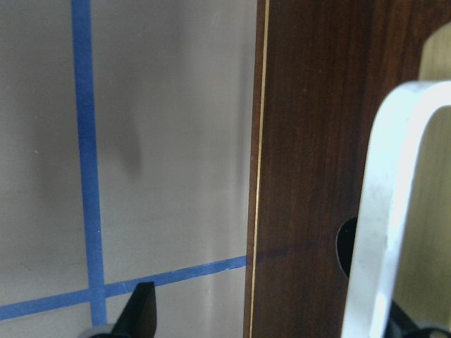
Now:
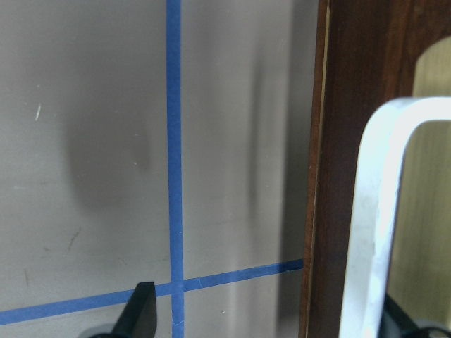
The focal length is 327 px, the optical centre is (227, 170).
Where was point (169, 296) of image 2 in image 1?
[87, 303]
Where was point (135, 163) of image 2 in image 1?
[36, 151]
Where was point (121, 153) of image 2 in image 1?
[17, 139]
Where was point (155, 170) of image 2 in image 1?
[63, 160]
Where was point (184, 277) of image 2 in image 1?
[106, 282]
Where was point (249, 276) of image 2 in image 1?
[184, 277]
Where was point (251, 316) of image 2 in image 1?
[187, 320]
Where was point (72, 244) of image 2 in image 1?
out of view
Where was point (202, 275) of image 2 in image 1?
[127, 279]
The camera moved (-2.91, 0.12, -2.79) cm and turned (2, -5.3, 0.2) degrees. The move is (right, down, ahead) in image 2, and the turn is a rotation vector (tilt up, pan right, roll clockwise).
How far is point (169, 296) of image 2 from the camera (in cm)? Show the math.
In image 1: (87, 303)
Lens distortion: small
With the camera's turn undone = (87, 303) rotated by (-2, 5.3, -0.2) degrees = (120, 312)
Shift in x = 120 - 169 = -49 px
Pixels from centre = 120 - 227 = -107 px
Depth = (focal length · move right - pixels from centre · move ahead) / shift = (327 · (-2.91) - (-107) · (-2.79)) / (-49) = (-951.57 - 298.53) / (-49) = -1250.1 / (-49) = 25.5 cm
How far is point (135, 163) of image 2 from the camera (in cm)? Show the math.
In image 1: (36, 151)
Lens distortion: small
With the camera's turn undone = (36, 151) rotated by (-2, 5.3, -0.2) degrees = (75, 164)
Shift in x = 75 - 135 = -60 px
Pixels from centre = 75 - 227 = -152 px
Depth = (focal length · move right - pixels from centre · move ahead) / shift = (327 · (-2.91) - (-152) · (-2.79)) / (-60) = (-951.57 - 424.08) / (-60) = -1375.65 / (-60) = 22.9 cm
